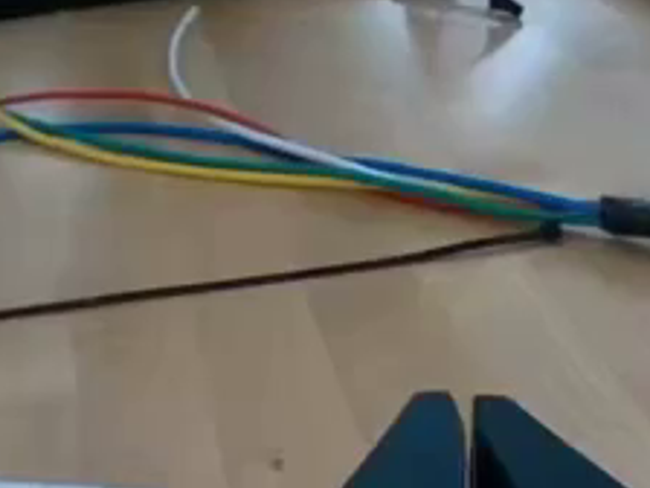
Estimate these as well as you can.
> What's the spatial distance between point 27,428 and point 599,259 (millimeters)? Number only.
238
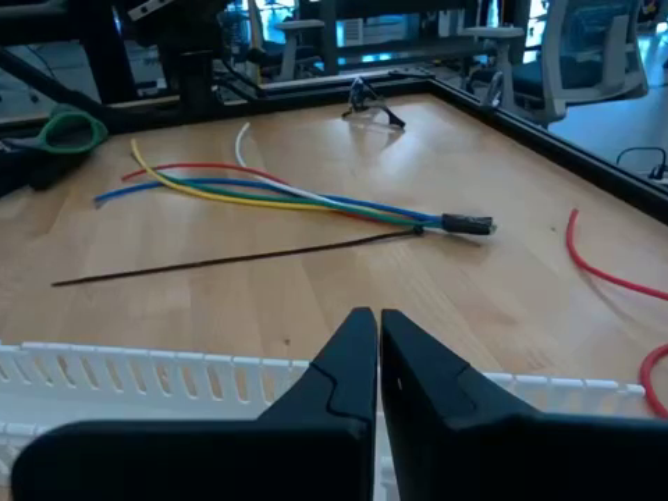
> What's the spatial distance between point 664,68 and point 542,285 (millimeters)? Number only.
3827
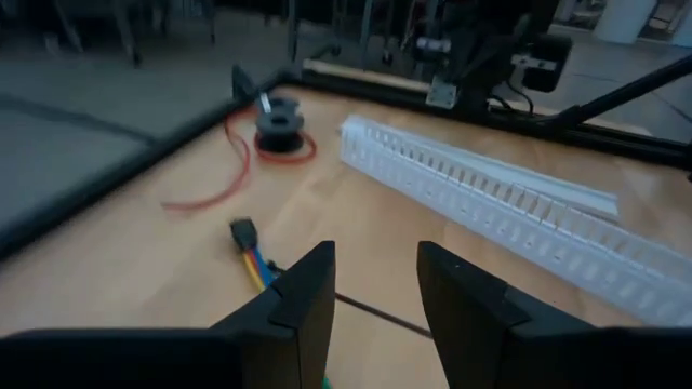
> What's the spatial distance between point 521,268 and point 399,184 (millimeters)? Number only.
160
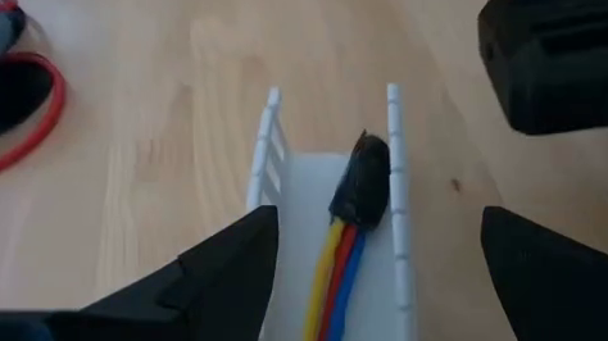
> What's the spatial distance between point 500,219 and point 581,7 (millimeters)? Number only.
52
